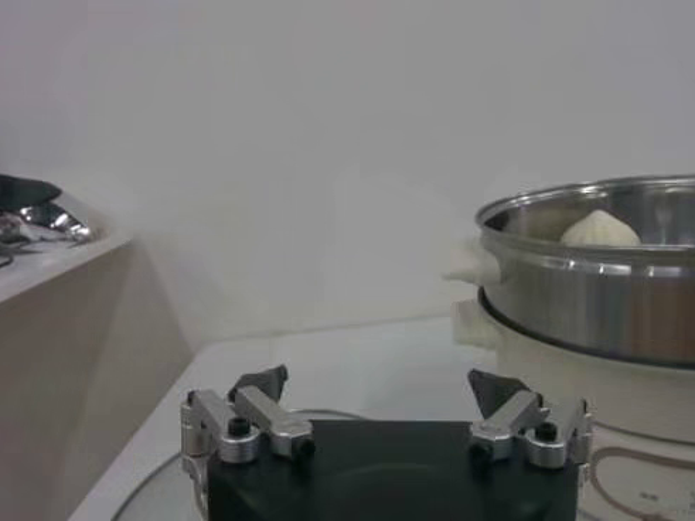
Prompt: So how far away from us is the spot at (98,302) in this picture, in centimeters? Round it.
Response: 79

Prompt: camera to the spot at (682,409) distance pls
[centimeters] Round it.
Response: 28

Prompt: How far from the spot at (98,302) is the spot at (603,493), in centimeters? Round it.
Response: 76

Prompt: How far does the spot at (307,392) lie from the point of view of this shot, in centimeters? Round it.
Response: 60

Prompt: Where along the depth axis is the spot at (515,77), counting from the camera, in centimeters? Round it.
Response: 66

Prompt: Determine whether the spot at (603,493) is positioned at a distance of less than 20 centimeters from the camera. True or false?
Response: false

